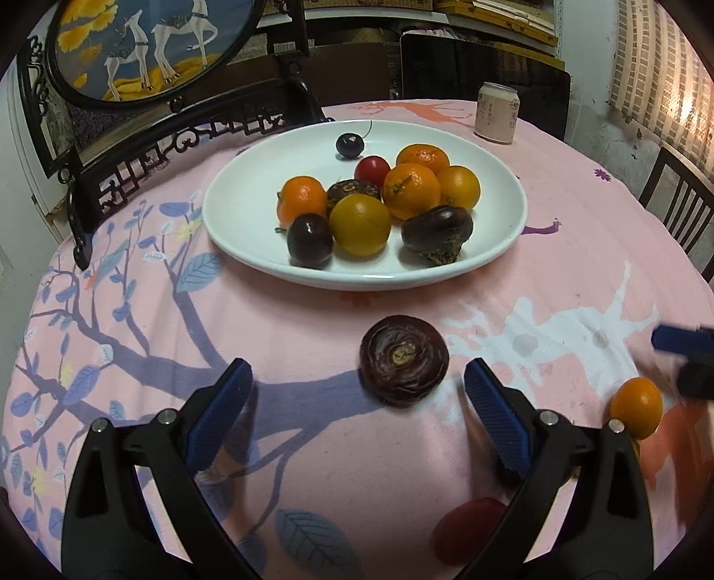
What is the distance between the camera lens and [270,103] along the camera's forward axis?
32.2 cm

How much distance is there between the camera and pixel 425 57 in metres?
1.80

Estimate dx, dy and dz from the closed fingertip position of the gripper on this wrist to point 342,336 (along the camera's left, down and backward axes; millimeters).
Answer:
(7, -7, -10)

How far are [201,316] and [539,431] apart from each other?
0.570 feet

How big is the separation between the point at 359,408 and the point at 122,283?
0.22 meters

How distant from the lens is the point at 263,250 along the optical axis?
16.8 centimetres

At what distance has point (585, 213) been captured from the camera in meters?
0.21

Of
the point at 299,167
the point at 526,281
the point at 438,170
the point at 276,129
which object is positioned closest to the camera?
the point at 526,281

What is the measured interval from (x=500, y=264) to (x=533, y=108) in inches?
62.60

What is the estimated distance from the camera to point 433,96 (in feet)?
6.34

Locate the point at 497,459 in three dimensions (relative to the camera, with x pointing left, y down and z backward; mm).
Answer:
(-64, 80, -93)

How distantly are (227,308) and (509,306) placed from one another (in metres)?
0.17

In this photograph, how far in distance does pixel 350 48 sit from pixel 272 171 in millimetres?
920

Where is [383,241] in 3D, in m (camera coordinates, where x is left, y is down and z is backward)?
(-0.015, -0.024, -0.156)

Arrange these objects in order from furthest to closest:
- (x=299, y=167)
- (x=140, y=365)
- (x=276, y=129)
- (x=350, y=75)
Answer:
(x=350, y=75)
(x=276, y=129)
(x=299, y=167)
(x=140, y=365)

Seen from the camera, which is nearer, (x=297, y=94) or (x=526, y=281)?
(x=526, y=281)

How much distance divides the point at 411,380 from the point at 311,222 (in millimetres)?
96

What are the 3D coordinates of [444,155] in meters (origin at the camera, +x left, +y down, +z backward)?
(-0.073, -0.106, -0.204)

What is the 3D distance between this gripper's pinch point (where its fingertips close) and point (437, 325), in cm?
4.7

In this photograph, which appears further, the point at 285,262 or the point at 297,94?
the point at 297,94

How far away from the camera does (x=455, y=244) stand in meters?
0.14

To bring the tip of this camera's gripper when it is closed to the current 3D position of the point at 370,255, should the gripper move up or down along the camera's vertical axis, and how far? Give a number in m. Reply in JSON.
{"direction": "up", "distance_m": 0.051}

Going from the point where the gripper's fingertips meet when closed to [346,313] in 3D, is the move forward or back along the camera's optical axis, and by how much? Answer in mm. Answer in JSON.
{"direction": "forward", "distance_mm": 19}

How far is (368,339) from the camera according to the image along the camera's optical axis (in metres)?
0.12

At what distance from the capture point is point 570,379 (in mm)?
113

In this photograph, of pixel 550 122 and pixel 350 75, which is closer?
pixel 350 75

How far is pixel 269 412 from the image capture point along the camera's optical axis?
11.3cm
